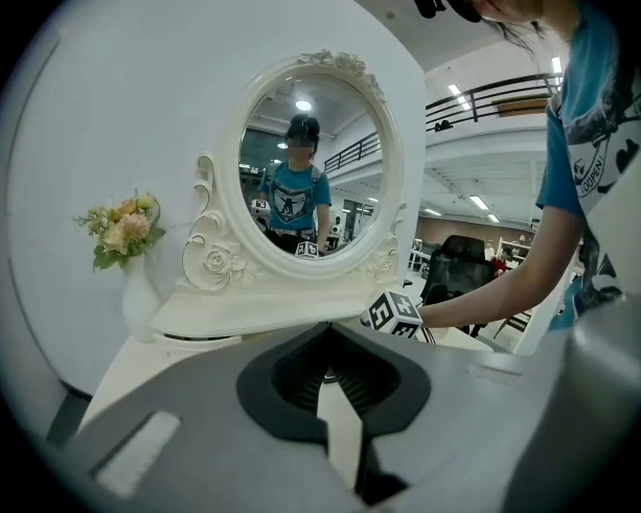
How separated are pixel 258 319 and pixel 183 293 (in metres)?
0.205

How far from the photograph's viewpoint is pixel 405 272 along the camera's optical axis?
0.640 m

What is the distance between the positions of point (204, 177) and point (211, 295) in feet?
0.894

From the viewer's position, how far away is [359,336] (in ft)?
0.276

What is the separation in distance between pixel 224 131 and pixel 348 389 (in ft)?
1.506

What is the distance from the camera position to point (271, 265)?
375 mm

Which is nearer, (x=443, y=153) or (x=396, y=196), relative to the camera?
(x=396, y=196)

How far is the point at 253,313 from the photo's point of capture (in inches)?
12.61

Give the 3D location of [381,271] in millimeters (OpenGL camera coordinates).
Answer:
(211, -53, -528)

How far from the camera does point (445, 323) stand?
0.227 meters

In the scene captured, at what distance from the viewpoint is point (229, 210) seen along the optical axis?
308 millimetres

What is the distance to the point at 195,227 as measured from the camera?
29.5 centimetres

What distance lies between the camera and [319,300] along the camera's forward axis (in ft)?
1.387

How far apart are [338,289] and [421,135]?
75.7cm

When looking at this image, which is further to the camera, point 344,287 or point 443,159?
point 443,159

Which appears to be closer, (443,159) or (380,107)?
(380,107)

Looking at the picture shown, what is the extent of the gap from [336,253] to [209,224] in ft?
1.137

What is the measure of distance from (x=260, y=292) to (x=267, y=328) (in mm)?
121

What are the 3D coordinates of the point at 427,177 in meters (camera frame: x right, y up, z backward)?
(2.359, 1.750, -2.824)

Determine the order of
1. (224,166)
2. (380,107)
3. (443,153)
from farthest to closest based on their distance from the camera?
(443,153) → (380,107) → (224,166)

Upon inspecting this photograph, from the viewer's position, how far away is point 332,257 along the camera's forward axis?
465 millimetres

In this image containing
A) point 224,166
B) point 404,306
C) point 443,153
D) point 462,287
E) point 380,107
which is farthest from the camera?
point 443,153

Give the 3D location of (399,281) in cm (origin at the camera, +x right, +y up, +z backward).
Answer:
(33.5, -10.9, -62.0)
